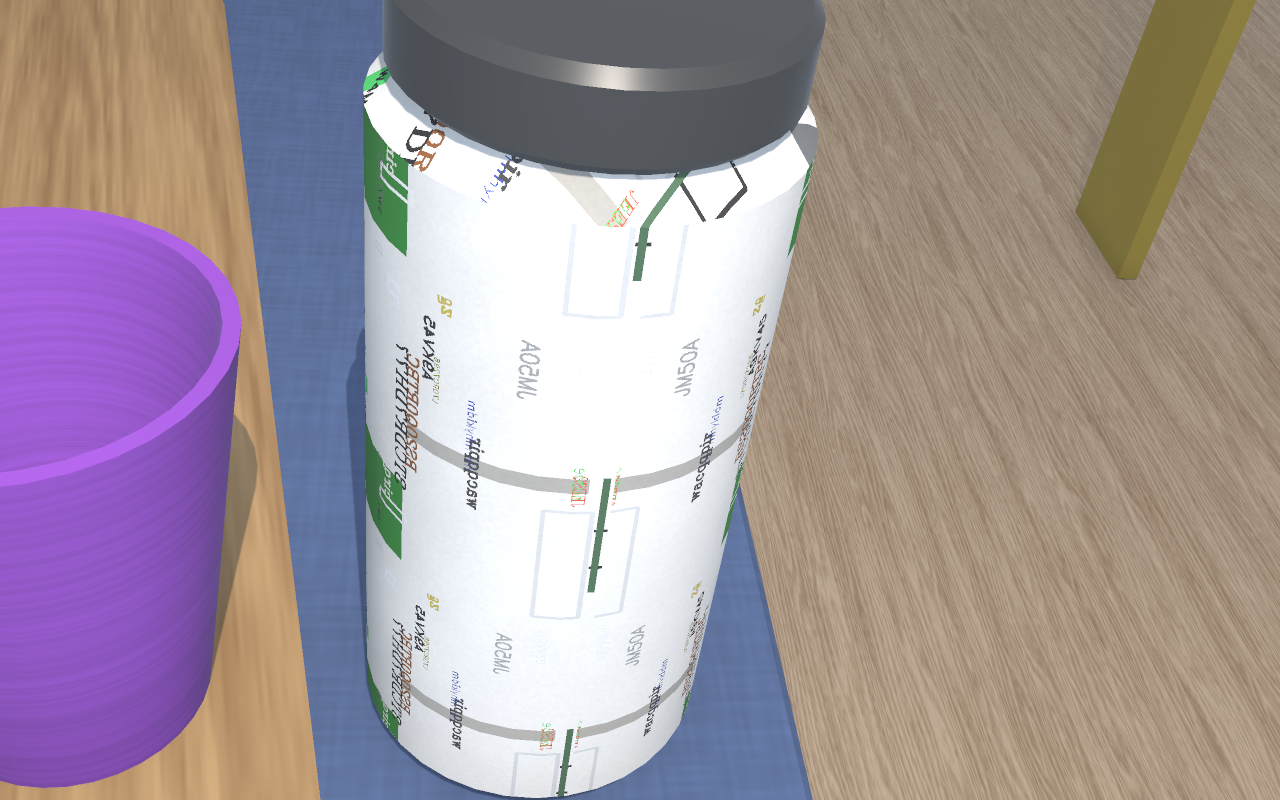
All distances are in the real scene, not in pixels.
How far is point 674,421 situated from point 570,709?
0.216 feet

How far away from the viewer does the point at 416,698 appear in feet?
0.82

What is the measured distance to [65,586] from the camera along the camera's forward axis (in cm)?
21.2

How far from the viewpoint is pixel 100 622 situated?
22.3 centimetres

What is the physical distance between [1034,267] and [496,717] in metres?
2.00

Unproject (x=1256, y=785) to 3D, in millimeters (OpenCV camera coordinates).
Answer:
(630, 394, 1407)

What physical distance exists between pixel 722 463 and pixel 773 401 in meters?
1.58

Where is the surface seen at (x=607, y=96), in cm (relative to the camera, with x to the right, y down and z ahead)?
(-0.4, -3.7, 16.8)

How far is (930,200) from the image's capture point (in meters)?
2.24

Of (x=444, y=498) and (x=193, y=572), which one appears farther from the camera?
(x=193, y=572)

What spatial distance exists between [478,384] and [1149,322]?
6.577 feet

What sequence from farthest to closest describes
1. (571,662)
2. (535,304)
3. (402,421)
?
(571,662) > (402,421) > (535,304)

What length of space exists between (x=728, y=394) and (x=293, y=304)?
0.648 ft

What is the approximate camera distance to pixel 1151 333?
79.49 inches

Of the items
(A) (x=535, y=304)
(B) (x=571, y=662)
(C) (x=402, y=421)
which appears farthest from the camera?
(B) (x=571, y=662)

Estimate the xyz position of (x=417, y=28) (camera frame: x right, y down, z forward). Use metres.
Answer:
(-0.028, -0.047, 0.174)

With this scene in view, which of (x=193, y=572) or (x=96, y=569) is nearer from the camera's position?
(x=96, y=569)

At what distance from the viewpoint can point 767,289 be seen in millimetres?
201

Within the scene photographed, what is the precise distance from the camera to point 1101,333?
2.00 m

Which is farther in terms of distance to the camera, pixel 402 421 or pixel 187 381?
pixel 187 381

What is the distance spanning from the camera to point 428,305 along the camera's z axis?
0.635ft

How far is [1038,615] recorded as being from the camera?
155.3cm
